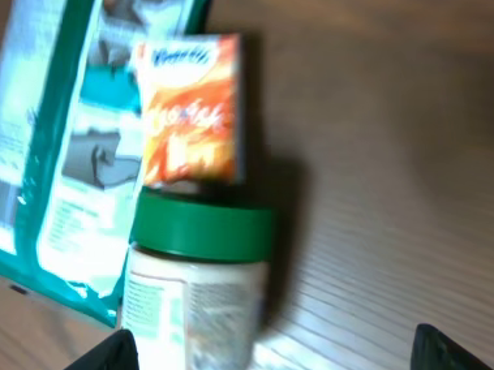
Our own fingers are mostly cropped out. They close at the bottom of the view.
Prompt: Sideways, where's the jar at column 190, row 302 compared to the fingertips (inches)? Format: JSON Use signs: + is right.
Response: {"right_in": -1.3}

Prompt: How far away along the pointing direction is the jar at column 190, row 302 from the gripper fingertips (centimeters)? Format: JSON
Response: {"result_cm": 7.3}

